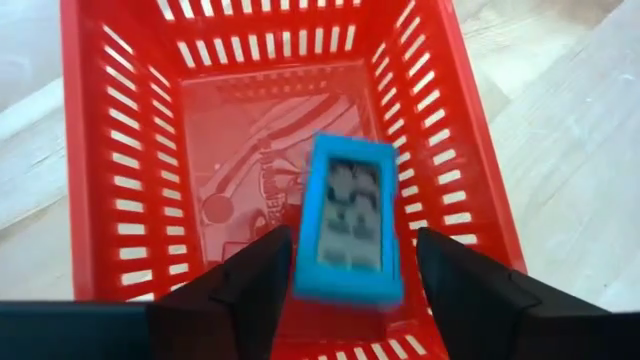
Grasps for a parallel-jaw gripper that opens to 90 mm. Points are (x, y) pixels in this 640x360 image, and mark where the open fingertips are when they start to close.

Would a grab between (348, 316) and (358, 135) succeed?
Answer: Yes

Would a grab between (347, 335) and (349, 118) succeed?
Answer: Yes

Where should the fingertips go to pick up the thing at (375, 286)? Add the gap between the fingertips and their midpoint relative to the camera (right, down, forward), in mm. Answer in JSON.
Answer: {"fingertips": [[343, 322], [345, 124]], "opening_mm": 81, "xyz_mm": [9, 14, 134]}

